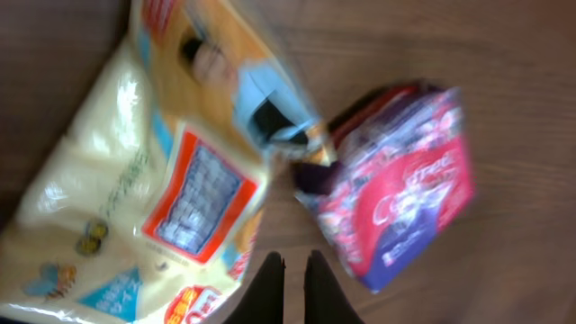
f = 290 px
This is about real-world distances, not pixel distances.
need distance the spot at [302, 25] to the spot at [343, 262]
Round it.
Just about 17 cm.

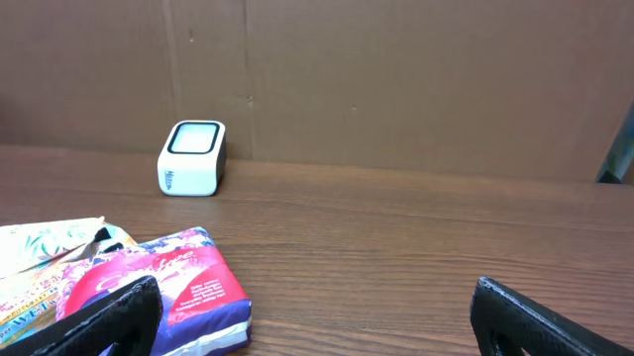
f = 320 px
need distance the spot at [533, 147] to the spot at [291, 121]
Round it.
Just about 46 cm.

